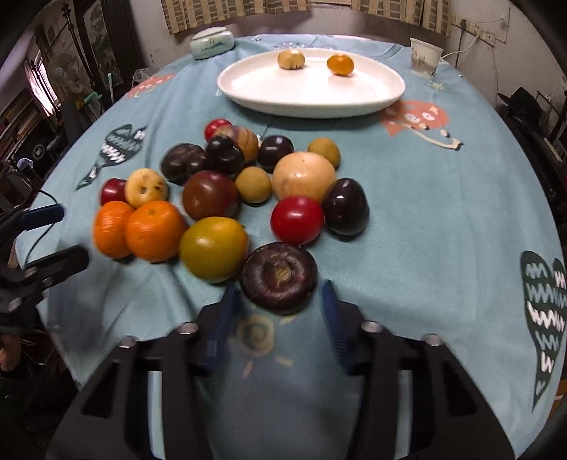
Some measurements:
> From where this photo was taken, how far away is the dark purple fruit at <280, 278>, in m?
0.113 m
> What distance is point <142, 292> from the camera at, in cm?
13.1 cm
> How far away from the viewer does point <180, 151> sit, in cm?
17.5 cm
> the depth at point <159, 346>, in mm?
67 mm
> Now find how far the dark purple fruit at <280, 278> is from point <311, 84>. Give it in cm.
27.6 cm
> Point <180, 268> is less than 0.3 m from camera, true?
Yes
